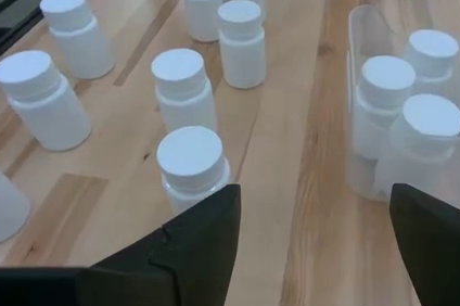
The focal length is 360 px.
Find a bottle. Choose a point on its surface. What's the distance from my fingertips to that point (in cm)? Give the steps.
Where the fingertips would meet: pixel (316, 198), depth: about 10.9 cm
Bottle: pixel (41, 97), depth: about 24.2 cm
Ahead = object depth - fingertip depth = 24.2 - 10.9 = 13.3 cm
Right of the fingertips: about -17.6 cm
Down from the fingertips: about -4.7 cm
Distance = sqrt(ahead^2 + right^2 + down^2) = sqrt(13.3^2 + (-17.6)^2 + (-4.7)^2) = 22.6 cm
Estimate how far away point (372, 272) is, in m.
0.221
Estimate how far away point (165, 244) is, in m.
0.067
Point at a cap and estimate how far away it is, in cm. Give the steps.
Position in the image: (66, 9)
Edge pixels: (46, 21), (86, 1)
Apparent span = sqrt((86 - 46)^2 + (21 - 1)^2) = 45 px
Physical span: about 3.6 cm
Distance from the camera = focal length * physical span / apparent span = 360 * 3.6 / 45 = 28.8 cm
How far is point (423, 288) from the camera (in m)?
0.086
